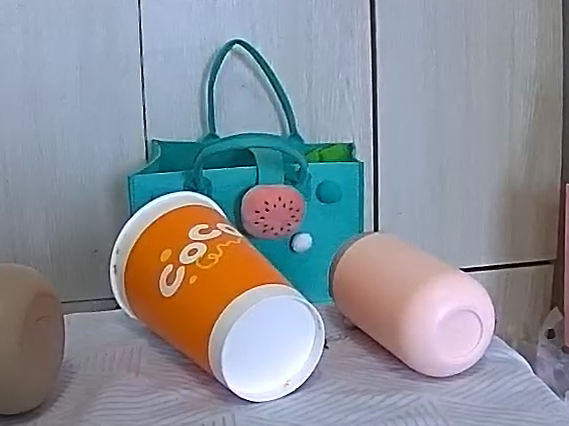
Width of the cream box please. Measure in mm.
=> I can't answer that: there isn't a cream box in the photo.
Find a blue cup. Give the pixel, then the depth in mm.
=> I don't see a blue cup.
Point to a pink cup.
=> column 412, row 316
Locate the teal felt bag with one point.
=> column 249, row 191
